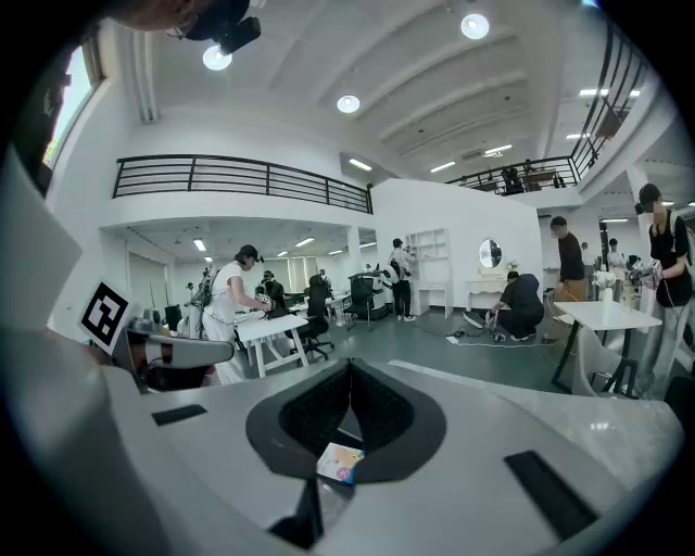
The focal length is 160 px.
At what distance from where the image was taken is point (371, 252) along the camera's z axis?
22.250ft

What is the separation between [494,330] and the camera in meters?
2.048

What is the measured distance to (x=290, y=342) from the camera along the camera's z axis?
8.976ft

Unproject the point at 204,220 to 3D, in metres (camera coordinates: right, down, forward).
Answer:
(-2.811, -1.127, 2.412)

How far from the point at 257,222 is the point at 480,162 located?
8.670 m

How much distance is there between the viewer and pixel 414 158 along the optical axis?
6179mm

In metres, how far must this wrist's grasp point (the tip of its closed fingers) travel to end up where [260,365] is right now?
1.492

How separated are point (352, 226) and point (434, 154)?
569.4cm

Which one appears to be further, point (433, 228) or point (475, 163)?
point (475, 163)

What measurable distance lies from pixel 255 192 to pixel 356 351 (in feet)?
11.363

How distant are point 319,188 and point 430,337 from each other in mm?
4064

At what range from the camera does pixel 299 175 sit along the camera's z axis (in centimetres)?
340.5

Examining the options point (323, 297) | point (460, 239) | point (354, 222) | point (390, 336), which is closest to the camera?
point (323, 297)

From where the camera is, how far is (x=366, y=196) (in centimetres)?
482.7

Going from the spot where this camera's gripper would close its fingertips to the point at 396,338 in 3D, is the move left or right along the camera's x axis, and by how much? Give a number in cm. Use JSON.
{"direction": "right", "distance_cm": 74.1}

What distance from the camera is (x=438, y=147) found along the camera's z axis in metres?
5.251

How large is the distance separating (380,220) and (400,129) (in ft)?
12.640

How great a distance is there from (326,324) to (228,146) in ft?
13.184

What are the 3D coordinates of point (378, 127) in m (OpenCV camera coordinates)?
(0.953, -5.474, 4.597)

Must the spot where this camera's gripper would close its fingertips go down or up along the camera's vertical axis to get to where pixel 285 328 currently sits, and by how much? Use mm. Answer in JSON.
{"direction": "down", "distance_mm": 362}

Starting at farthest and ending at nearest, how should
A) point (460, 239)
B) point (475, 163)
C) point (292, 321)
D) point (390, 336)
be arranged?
point (475, 163), point (460, 239), point (390, 336), point (292, 321)

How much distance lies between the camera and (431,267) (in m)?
3.595

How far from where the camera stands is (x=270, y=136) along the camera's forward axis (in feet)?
9.567

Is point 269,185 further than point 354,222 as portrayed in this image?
No

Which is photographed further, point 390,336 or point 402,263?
point 402,263

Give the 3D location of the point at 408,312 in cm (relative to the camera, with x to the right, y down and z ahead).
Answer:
(129.5, 73.6, 358.0)

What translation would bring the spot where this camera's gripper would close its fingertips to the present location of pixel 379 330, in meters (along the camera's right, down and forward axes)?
(0.524, 0.898, 2.862)
